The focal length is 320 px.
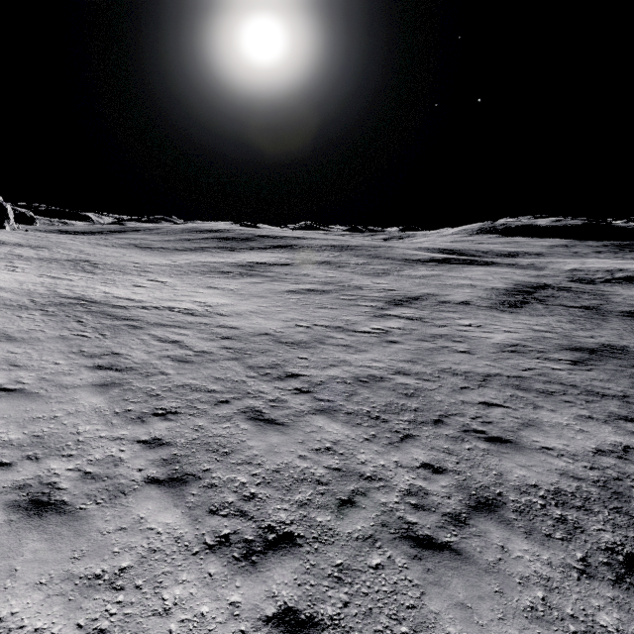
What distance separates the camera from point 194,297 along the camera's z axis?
20172 mm

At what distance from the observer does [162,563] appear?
432 cm

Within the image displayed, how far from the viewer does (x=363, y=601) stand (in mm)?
4254

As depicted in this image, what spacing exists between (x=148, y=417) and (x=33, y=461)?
2.06m

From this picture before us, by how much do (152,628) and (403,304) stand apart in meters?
21.4

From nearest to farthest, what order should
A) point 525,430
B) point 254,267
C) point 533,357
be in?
point 525,430, point 533,357, point 254,267

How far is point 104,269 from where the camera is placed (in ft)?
90.2

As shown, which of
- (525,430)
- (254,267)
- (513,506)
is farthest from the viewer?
(254,267)

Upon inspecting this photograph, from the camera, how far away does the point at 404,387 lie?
10406mm

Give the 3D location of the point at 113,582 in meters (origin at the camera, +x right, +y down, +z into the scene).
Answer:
(-2.56, 3.34, 3.98)

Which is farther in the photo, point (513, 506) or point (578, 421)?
point (578, 421)

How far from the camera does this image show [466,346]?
594 inches

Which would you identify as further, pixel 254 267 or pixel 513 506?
pixel 254 267

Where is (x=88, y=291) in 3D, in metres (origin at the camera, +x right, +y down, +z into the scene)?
(-13.13, -1.45, 18.23)

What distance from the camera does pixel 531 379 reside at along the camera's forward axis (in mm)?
11906

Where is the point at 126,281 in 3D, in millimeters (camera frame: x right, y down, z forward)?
(-13827, -2550, 22984)

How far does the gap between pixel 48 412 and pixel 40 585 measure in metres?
4.07

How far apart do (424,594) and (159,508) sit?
4.17 m

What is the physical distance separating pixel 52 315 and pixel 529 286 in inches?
1460

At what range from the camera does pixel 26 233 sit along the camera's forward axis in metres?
51.0

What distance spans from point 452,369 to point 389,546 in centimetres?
848

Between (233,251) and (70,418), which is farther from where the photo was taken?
(233,251)

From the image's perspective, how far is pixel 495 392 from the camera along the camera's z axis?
1072 cm
